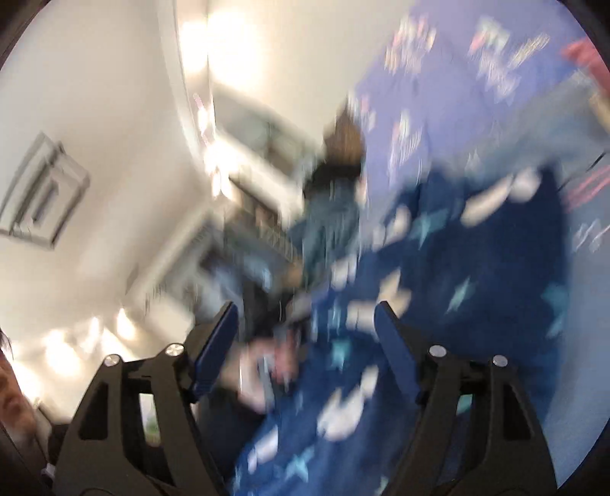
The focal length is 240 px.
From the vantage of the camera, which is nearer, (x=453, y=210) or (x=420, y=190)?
(x=453, y=210)

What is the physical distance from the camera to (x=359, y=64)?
1070mm

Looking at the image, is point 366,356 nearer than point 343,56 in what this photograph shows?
Yes

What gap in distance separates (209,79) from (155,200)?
2.204m

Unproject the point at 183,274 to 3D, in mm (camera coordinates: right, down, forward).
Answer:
(-2541, 667, 4363)

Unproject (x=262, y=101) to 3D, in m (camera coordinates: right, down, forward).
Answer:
(-0.411, -1.337, 1.916)

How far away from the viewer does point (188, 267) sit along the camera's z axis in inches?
174.38

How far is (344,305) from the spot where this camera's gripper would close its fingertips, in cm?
23.8

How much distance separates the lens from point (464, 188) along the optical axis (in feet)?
0.827

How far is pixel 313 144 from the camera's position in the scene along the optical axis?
2034 mm

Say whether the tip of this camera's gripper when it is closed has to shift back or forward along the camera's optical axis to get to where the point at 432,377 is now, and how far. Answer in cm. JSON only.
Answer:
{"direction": "back", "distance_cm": 6.5}

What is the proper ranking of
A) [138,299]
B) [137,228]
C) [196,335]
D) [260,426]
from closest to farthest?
1. [196,335]
2. [260,426]
3. [137,228]
4. [138,299]

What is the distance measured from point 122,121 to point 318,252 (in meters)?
2.414

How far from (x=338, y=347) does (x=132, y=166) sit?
10.435 feet

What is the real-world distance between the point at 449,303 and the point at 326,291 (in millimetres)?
273

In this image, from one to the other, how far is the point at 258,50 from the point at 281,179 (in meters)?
2.055

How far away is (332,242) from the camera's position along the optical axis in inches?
41.99

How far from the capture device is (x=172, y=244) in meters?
4.423

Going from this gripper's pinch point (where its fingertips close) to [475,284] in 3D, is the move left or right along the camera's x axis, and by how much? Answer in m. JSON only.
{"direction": "right", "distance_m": 0.130}

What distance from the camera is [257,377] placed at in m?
0.318

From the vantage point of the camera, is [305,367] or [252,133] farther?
[252,133]

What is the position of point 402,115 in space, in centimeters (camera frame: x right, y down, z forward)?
(43.4, -57.3, 87.9)

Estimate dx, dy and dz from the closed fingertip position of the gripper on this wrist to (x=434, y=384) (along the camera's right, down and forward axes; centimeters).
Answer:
(4.1, 1.0, -7.2)

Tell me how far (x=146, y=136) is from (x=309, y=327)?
9.718ft

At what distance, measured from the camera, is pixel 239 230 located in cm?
484.2

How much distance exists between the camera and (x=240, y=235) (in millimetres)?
4839

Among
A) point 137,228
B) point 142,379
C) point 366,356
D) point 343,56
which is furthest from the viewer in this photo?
point 137,228
